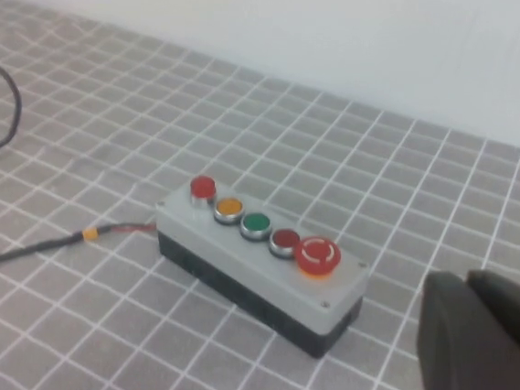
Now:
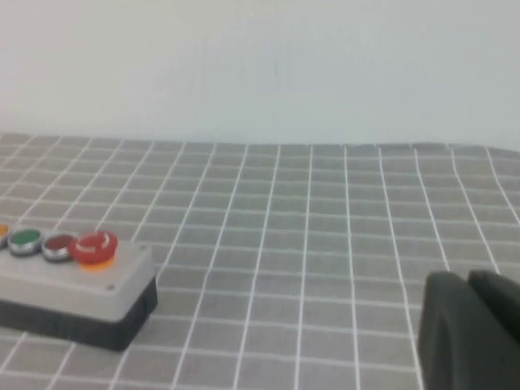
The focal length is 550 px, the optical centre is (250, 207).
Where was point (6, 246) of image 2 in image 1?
[238, 225]
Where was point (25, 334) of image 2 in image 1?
[234, 307]
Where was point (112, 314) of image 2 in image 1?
[321, 328]
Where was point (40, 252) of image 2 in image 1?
[267, 241]
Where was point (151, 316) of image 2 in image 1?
[350, 328]
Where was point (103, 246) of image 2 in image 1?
[327, 259]
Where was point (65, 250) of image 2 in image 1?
[290, 250]
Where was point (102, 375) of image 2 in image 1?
[297, 379]
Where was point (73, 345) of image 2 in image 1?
[275, 334]
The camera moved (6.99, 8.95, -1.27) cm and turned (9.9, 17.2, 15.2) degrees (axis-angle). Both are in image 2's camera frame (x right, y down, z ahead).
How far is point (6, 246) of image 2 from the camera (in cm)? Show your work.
Match in image 1: (238, 225)
Lens distortion: small
Without the rotation = (238, 225) rotated by (-9.9, -17.2, -15.2) degrees = (85, 351)
Parallax in y = 351 - 246 = 105 px
Pixels from centre = 351 - 207 = 144 px
Depth = (focal length · move down - pixels from centre · move ahead) / parallax = (550 · 8.95 - 144 · (-1.27)) / 105 = (4922.5 - (-182.88)) / 105 = 5105.38 / 105 = 48.6 cm
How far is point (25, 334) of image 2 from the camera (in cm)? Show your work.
Match in image 1: (234, 307)
Lens distortion: small
Without the rotation = (234, 307) rotated by (-9.9, -17.2, -15.2) degrees = (103, 441)
Parallax in y = 441 - 334 = 107 px
Pixels from centre = 441 - 207 = 234 px
Depth = (focal length · move down - pixels from centre · move ahead) / parallax = (550 · 8.95 - 234 · (-1.27)) / 107 = (4922.5 - (-297.18)) / 107 = 5219.68 / 107 = 48.8 cm
